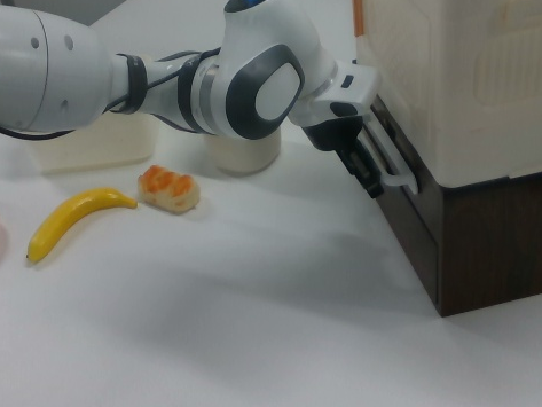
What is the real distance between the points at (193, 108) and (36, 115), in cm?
22.4
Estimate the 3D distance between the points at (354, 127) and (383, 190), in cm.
14.3
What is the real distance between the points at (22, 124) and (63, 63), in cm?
6.5
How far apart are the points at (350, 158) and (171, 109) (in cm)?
24.0
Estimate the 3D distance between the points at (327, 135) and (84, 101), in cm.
35.8
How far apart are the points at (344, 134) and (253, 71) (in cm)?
18.3
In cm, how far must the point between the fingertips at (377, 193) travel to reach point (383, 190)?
1.1
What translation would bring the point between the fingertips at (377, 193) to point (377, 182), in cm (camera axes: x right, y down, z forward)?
-0.5, -1.7, -2.7
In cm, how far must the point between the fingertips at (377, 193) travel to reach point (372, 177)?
9.8
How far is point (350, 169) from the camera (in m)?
0.927
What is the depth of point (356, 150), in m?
0.889
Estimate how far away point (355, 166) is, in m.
0.909
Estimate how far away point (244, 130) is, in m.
0.756
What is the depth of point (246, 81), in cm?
74.1
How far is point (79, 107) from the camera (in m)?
0.609
